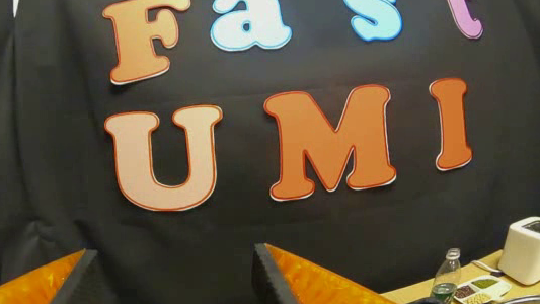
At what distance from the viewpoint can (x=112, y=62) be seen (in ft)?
2.62

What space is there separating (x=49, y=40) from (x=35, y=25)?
93 millimetres

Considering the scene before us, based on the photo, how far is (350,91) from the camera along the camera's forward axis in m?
0.85

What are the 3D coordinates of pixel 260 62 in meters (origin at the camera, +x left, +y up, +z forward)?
(0.017, 0.267, 0.833)

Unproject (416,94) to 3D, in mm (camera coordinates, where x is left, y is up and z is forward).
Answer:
(-439, 164, 867)

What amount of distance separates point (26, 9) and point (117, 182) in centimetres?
75.9

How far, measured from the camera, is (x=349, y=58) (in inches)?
33.37

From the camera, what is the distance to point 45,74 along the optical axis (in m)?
0.77

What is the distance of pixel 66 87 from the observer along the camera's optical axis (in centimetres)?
79.1

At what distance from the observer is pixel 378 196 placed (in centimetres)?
85.4

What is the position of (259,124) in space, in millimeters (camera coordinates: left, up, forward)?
(25, 80, 828)

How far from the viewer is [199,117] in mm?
819

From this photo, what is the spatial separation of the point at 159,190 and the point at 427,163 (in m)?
0.76

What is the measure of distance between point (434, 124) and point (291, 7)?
566mm

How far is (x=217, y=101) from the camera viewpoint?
2.696 ft

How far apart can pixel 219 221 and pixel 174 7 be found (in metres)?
0.69

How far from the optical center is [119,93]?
801mm

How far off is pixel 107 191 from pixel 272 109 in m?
0.51
